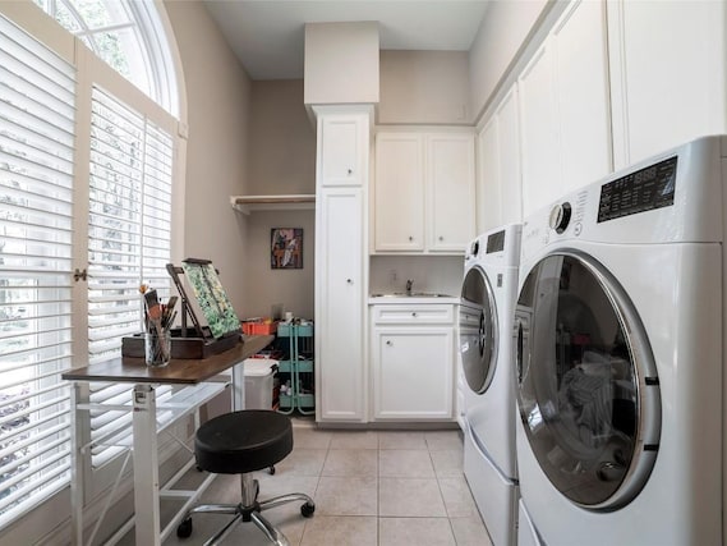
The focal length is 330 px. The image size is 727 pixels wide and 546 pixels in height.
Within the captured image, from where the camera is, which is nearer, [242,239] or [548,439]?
[548,439]

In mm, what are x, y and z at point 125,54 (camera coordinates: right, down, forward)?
(-1212, -1115, 1668)

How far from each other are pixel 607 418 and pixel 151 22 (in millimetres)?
2491

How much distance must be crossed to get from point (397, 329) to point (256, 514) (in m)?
1.38

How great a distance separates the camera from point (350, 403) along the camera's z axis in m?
2.38

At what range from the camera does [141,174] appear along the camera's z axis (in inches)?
62.5

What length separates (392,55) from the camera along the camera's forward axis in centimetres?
277

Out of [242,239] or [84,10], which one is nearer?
[84,10]

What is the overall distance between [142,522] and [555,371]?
132cm

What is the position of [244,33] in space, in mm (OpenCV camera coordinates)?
(-904, -1820, 2484)

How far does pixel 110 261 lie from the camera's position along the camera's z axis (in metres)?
1.41

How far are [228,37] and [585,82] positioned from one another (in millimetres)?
2524

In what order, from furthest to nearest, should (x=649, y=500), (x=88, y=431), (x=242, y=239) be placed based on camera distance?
(x=242, y=239) > (x=88, y=431) > (x=649, y=500)

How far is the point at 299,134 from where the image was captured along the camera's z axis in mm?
3035

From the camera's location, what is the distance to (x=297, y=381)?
8.45 ft

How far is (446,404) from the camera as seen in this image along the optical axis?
2361mm

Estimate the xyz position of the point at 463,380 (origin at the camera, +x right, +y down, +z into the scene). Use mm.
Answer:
(542, 583, 1764)

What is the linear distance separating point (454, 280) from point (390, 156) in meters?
1.22

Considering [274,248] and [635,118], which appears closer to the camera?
[635,118]

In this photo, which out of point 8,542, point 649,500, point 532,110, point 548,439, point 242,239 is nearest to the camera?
point 649,500

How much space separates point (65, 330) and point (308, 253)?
1920mm

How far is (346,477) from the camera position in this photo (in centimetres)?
182

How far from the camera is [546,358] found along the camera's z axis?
2.81 feet
